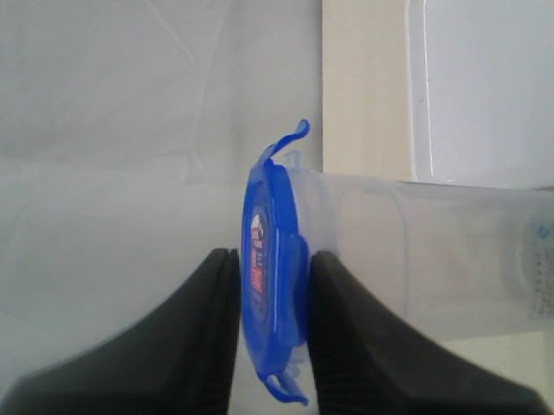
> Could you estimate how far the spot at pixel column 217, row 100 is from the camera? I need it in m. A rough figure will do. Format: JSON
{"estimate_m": 0.57}
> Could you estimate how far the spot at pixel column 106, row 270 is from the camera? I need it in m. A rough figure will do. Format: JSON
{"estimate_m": 0.53}
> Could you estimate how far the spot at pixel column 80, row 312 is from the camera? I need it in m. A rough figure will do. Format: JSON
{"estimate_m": 0.52}
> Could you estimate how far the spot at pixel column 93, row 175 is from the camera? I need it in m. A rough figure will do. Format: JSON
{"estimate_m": 0.53}
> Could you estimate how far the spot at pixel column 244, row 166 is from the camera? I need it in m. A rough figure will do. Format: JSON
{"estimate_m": 0.57}
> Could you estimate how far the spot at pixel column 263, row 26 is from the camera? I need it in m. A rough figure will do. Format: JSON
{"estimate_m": 0.59}
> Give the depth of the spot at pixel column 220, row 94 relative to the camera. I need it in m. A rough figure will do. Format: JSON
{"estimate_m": 0.57}
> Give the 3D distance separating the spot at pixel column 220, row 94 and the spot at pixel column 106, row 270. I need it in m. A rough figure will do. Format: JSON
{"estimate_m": 0.27}
